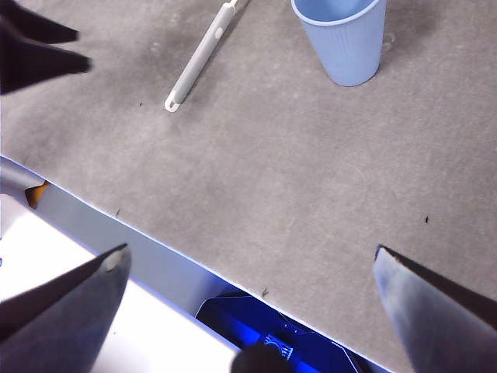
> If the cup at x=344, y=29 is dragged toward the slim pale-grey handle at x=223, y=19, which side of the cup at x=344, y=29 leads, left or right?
left
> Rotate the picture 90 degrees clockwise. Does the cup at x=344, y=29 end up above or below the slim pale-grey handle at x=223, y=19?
below
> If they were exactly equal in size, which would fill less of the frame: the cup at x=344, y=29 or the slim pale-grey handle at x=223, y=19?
the slim pale-grey handle
